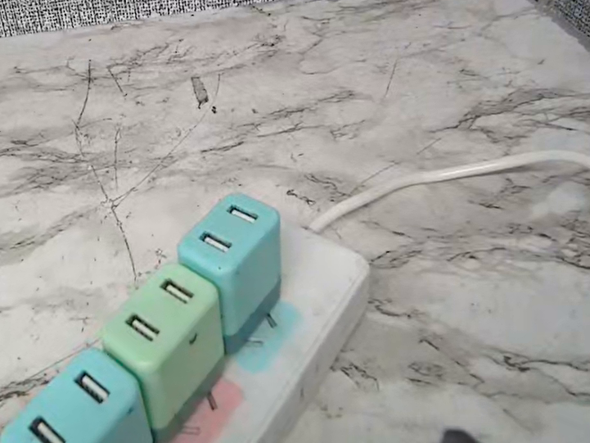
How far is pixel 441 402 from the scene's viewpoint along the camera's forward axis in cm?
25.9

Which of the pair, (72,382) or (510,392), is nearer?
(72,382)

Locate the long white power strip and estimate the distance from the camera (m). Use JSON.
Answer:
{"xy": [305, 325], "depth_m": 0.246}

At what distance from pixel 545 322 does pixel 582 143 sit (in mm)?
144

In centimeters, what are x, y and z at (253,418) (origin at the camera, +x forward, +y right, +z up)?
(21.7, -1.8, -6.8)

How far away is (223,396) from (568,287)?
18.0 centimetres

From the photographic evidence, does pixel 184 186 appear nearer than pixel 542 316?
No

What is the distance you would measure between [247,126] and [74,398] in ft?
0.873

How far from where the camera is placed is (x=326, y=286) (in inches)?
10.24

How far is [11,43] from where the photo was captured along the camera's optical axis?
0.510 m

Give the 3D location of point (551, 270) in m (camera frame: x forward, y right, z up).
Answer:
(0.312, 0.121, -0.020)

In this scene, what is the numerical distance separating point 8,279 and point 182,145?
150mm

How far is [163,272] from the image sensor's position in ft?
0.661

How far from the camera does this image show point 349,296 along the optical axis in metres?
0.260

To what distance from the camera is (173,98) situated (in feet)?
1.410

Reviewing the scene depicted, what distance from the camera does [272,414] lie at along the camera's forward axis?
0.220 metres

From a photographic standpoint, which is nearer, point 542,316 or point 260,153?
point 542,316

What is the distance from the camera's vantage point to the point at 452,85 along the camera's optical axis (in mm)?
438
